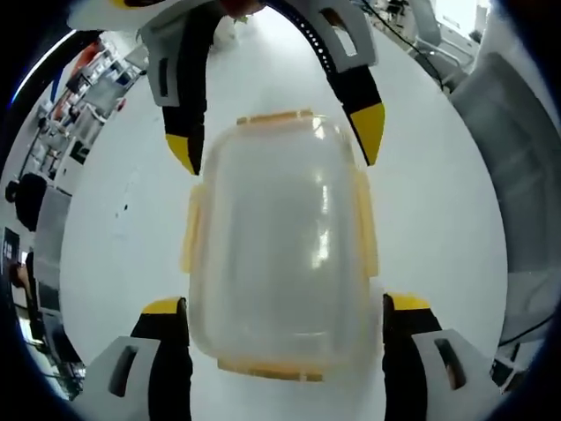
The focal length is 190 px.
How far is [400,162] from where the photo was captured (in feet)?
0.57

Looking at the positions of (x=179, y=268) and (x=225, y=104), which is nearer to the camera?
(x=179, y=268)

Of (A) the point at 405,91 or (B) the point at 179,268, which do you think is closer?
(B) the point at 179,268

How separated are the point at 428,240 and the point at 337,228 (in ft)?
0.32

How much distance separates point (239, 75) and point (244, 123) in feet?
0.55

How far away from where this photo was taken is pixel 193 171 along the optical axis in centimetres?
13.9

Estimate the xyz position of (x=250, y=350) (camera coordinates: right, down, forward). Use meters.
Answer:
(-0.028, 0.125, 0.132)

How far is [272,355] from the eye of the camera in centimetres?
12.7

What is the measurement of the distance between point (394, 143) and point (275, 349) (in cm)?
25.0

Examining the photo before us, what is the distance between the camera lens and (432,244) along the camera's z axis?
0.456 feet

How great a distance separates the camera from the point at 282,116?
8.83 inches

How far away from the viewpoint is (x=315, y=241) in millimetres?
160

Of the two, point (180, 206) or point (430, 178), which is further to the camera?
point (180, 206)

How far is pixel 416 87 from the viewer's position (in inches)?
8.35

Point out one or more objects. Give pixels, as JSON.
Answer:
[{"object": "white table", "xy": [113, 220]}, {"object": "clear plastic container", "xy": [280, 237]}, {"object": "grey mesh chair", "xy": [519, 203]}]

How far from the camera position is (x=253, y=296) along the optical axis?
0.495ft

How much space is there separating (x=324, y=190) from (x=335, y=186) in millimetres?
12

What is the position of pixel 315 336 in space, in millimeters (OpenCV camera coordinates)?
(29, 106, 130)
